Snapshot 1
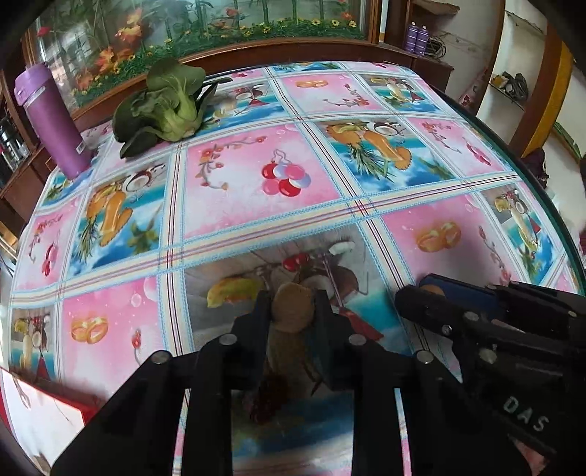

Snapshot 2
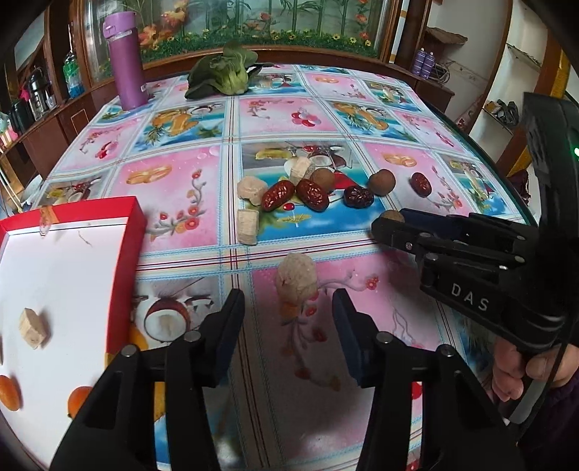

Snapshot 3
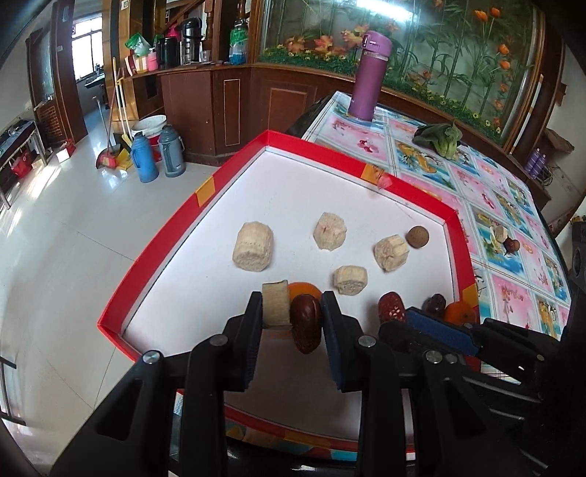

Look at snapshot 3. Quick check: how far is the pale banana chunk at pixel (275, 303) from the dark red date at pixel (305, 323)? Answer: 1.7 cm.
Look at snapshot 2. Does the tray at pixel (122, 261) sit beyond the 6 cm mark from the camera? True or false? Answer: True.
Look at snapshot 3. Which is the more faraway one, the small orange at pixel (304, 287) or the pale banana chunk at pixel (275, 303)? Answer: The small orange.
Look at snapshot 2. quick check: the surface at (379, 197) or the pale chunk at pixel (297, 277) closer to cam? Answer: The pale chunk at pixel (297, 277).
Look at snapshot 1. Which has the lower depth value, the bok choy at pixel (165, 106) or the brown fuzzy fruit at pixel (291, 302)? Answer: The brown fuzzy fruit.
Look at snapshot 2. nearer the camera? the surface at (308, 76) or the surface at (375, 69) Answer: The surface at (308, 76).
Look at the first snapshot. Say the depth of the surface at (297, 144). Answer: 20.6 cm.
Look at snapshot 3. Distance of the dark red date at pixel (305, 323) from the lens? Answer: 10.1 cm.
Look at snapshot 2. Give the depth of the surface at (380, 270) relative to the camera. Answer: 14.9 cm.
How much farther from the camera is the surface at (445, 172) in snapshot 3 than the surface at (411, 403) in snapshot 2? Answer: 31.9 cm.
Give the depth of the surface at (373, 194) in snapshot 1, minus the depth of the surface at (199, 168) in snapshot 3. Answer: -130.3 cm.
